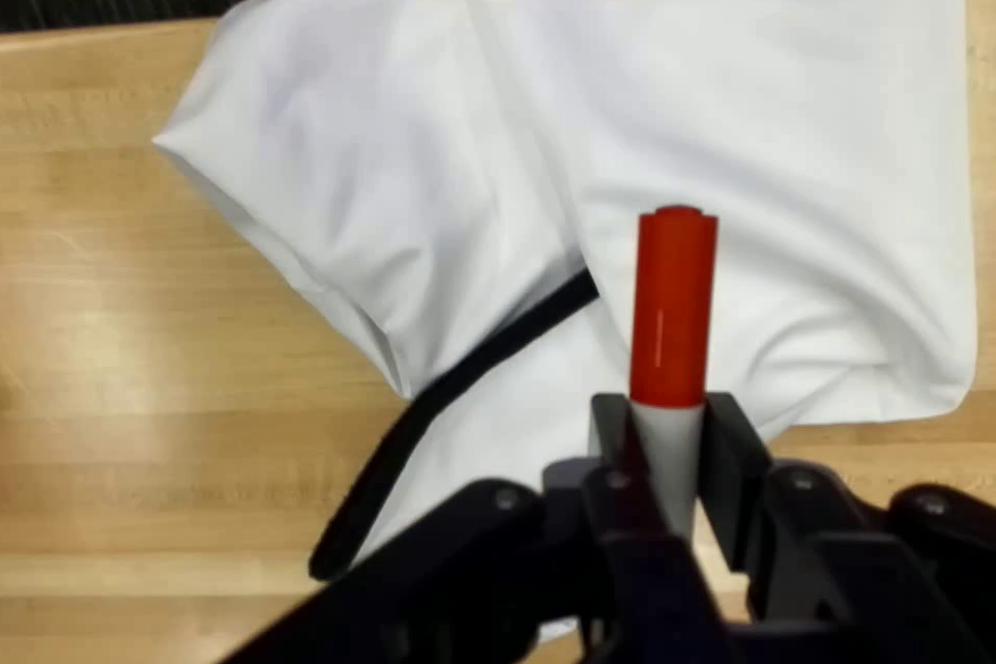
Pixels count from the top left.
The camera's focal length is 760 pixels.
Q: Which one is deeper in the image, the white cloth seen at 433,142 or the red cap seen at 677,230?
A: The white cloth sits farther back.
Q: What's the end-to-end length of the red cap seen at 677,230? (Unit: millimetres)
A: About 40 millimetres.
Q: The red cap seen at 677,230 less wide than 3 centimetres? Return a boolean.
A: True
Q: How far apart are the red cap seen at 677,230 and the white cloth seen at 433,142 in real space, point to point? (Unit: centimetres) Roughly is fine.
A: Looks like 20 centimetres.
